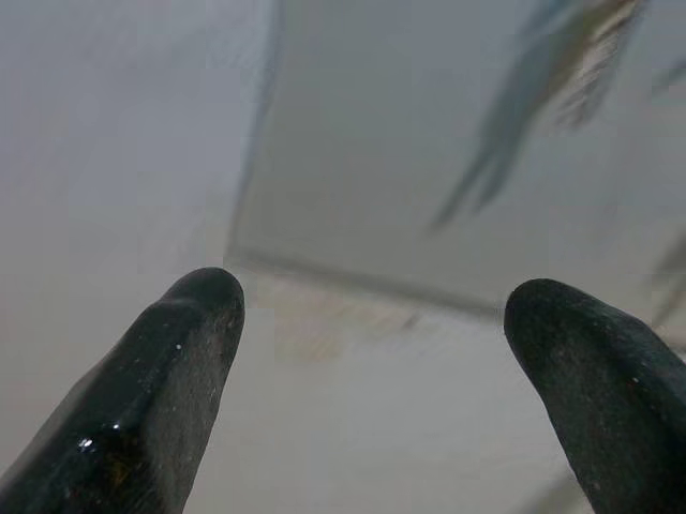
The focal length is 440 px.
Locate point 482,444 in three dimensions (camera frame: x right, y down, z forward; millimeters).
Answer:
(77, 111, 257)

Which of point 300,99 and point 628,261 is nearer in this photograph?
point 300,99

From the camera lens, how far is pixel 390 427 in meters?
0.246

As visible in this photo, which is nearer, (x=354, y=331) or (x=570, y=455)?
(x=570, y=455)

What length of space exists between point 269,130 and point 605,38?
12.5 centimetres

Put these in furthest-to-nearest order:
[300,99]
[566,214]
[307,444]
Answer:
[307,444] > [566,214] > [300,99]

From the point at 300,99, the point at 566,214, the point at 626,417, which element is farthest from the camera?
the point at 566,214

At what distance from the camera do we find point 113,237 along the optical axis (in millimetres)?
181

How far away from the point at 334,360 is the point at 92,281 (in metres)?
0.116

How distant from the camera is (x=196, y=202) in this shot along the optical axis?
17.7 centimetres

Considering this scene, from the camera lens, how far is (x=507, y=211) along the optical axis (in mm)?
188

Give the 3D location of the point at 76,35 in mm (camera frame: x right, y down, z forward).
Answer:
(-93, -75, 148)

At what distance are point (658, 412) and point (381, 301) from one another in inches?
5.90

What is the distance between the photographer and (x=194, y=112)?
0.530 ft

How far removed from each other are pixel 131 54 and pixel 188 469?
0.141m

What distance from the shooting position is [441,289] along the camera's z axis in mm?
205

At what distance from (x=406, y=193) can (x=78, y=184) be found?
13.0 cm

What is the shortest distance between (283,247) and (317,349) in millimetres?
58

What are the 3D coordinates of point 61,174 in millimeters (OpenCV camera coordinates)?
(-112, -32, 168)

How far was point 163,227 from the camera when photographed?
0.181 metres

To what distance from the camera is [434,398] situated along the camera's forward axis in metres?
0.238

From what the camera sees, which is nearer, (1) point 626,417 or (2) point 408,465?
(1) point 626,417

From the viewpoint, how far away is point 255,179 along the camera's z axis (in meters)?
0.174
